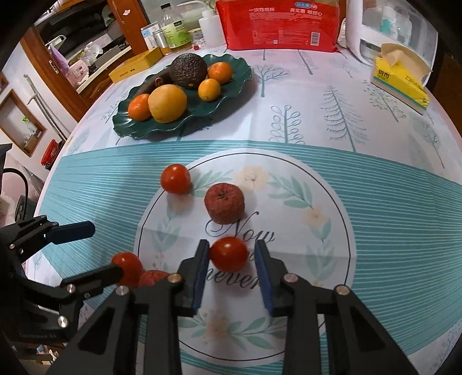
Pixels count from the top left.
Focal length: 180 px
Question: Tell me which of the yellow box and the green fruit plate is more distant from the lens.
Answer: the yellow box

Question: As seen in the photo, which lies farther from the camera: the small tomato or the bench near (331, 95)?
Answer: the bench

